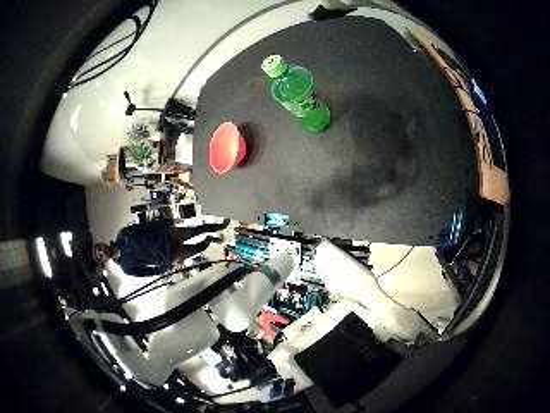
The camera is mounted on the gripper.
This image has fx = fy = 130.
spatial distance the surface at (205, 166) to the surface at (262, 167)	39.9 cm
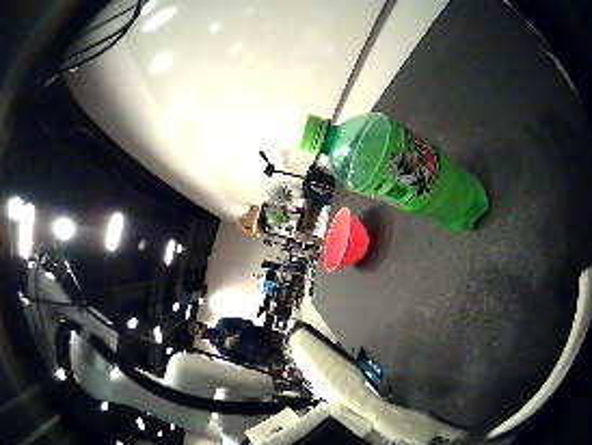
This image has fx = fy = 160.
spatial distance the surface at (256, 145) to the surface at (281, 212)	67.0 cm
